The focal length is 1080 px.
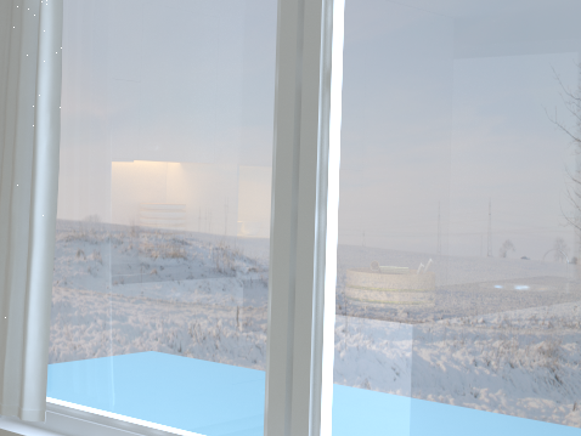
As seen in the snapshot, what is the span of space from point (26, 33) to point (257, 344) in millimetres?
1381

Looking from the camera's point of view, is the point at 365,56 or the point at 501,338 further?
the point at 365,56

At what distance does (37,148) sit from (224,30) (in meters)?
0.81

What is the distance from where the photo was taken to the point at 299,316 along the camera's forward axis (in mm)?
3102

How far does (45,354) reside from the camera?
3.67 metres

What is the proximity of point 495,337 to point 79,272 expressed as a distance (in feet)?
5.31

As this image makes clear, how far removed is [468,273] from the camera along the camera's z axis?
280 cm

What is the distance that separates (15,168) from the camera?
12.1 feet

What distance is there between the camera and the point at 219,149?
3345mm

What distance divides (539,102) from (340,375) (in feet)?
3.12

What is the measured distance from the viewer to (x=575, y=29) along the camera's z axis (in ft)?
8.54

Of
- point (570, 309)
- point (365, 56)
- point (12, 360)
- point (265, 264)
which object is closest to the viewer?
point (570, 309)

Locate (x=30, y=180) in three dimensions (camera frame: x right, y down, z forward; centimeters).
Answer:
(-90, -13, 372)

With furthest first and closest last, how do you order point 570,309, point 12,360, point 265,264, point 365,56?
point 12,360 > point 265,264 > point 365,56 > point 570,309

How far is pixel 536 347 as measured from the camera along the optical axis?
2.68 meters

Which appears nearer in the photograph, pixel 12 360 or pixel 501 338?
pixel 501 338

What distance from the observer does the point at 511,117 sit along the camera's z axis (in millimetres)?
2715

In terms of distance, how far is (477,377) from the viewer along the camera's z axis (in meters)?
2.78

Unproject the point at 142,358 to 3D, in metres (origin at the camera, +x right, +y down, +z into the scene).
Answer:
(-0.49, 0.46, 3.56)

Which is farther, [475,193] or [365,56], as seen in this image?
[365,56]

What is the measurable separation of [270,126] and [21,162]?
1.00 metres

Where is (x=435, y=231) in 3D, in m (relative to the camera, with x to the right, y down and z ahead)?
(0.38, 0.03, 2.86)

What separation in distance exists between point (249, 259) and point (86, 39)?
1074mm
